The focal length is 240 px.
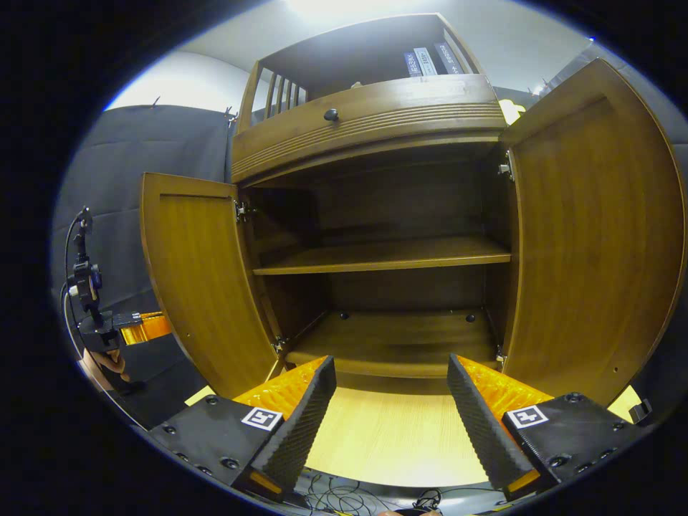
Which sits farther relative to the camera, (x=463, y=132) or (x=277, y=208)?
(x=277, y=208)

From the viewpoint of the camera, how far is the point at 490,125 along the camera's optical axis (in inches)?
9.81

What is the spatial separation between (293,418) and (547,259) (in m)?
0.304

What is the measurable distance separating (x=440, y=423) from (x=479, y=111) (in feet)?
2.216

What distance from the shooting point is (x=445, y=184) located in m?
0.577

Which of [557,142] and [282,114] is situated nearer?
[557,142]

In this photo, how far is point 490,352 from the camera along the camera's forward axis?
397 mm

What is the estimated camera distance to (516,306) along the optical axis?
0.282 m

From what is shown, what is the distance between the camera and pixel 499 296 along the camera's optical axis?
403mm

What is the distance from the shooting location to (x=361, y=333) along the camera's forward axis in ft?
2.072

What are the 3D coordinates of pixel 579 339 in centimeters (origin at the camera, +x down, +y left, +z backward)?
(9.3, -22.4, -12.0)

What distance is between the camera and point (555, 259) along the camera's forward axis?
17.8cm

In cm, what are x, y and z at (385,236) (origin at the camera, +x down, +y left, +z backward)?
(-7.3, -12.4, -68.8)

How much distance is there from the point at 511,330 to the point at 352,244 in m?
0.544

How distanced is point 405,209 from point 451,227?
0.148m

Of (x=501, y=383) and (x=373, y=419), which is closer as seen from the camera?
(x=501, y=383)

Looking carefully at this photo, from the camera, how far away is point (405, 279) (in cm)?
70.3

